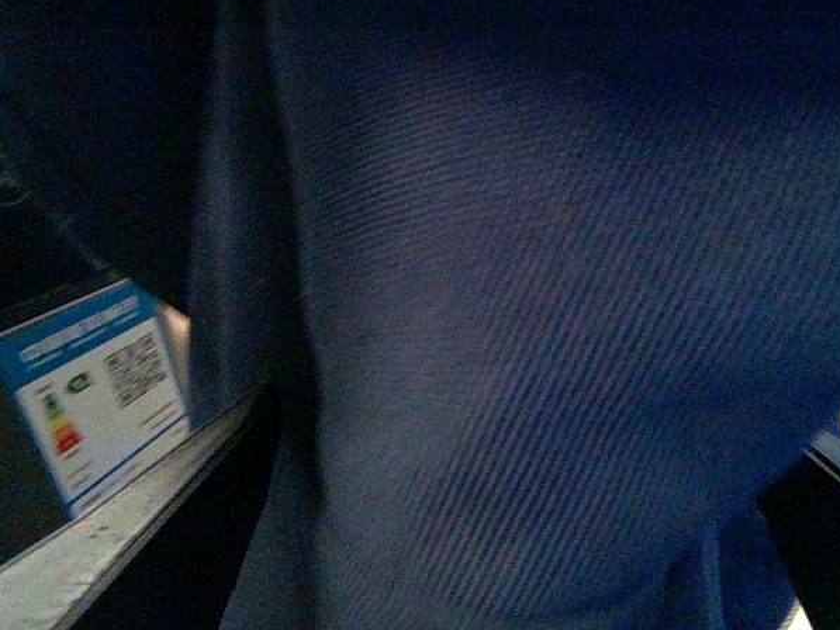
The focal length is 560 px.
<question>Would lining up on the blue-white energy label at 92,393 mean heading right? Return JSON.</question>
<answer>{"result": false}</answer>
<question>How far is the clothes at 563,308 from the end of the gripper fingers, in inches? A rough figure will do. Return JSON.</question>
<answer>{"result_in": 2}</answer>
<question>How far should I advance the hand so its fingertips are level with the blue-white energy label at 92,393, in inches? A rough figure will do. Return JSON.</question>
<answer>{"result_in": 4}</answer>
